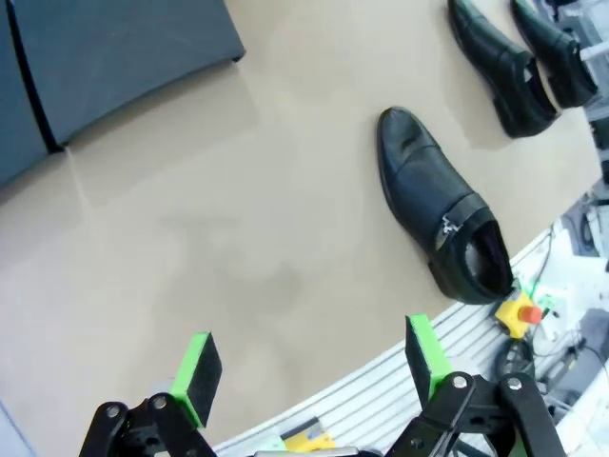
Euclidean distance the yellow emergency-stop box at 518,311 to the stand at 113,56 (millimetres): 772
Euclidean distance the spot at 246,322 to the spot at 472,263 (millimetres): 278
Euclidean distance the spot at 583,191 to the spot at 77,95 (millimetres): 873
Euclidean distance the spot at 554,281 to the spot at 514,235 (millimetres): 267
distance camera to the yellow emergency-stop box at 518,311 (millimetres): 599
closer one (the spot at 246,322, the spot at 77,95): spot at 77,95
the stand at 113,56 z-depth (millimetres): 269
